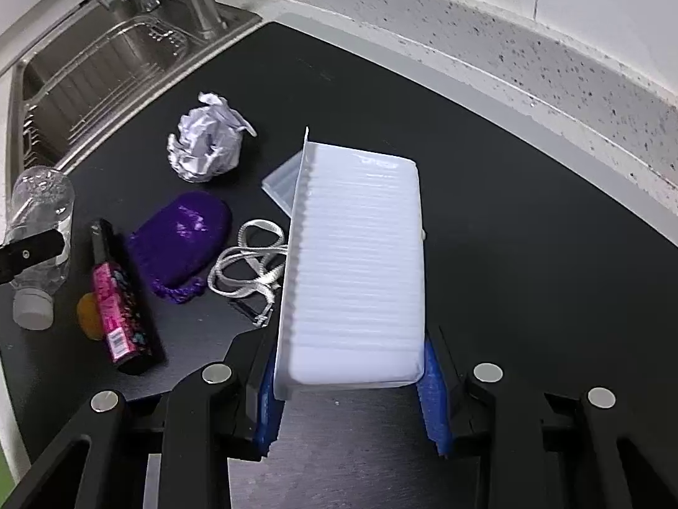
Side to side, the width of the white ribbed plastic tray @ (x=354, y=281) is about 3.7 cm.
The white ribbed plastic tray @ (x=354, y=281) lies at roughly 9.7 cm from the camera.
